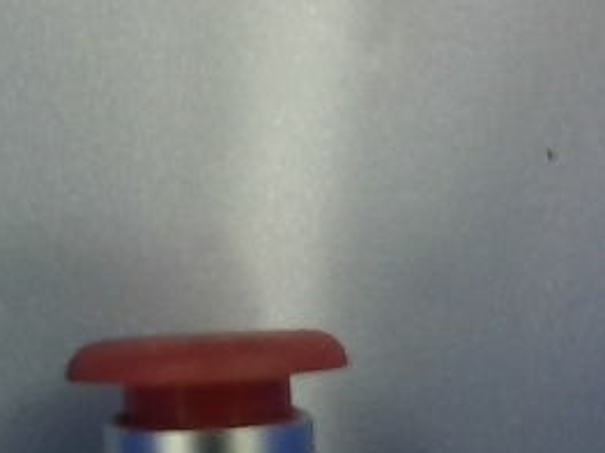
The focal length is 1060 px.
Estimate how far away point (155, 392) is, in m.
0.14
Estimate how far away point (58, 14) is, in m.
0.17
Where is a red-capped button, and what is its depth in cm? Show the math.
Position in the image: (208, 380)
Endpoints: (205, 333), (210, 425)
Apparent span = sqrt((210 - 205)^2 + (425 - 333)^2) = 92 px
Physical span: about 1.2 cm
Depth = focal length * physical span / apparent span = 1060 * 1.2 / 92 = 13.8 cm
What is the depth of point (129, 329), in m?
0.17
